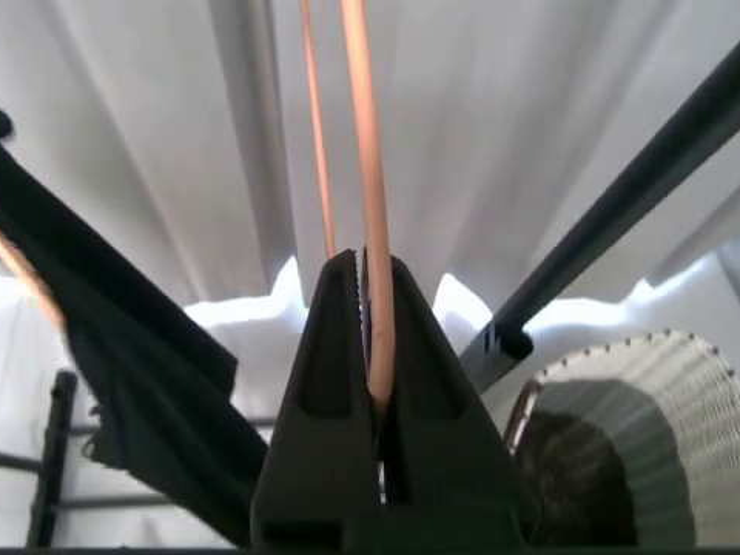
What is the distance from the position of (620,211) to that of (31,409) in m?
1.184

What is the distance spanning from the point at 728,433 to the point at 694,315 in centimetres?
63.6

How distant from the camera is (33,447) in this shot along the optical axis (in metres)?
0.965

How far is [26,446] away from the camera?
3.163 feet

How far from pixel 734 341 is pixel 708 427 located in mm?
629

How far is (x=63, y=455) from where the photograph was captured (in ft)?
3.172

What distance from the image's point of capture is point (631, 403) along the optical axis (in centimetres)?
88.3

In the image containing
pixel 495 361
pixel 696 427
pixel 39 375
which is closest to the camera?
pixel 495 361

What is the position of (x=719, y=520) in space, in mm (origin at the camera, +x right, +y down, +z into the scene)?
(447, 313, 675)

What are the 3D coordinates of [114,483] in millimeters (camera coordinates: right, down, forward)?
(-523, 423, 959)

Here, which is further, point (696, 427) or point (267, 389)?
point (267, 389)

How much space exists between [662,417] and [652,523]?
0.554ft

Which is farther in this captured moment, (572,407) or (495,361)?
(572,407)

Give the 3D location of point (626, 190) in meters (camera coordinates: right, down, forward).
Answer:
(0.108, -0.037, 0.221)

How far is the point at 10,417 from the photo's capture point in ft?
3.220

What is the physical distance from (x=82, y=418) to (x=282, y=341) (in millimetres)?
463

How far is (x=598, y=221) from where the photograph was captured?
9.62 inches

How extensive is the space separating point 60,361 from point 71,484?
271 millimetres

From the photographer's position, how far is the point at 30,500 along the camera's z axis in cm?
92.0

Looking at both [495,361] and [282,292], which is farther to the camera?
[282,292]

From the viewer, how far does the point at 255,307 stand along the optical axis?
3.758 ft

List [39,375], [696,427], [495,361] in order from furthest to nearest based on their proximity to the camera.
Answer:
[39,375]
[696,427]
[495,361]

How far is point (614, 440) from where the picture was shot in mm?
942
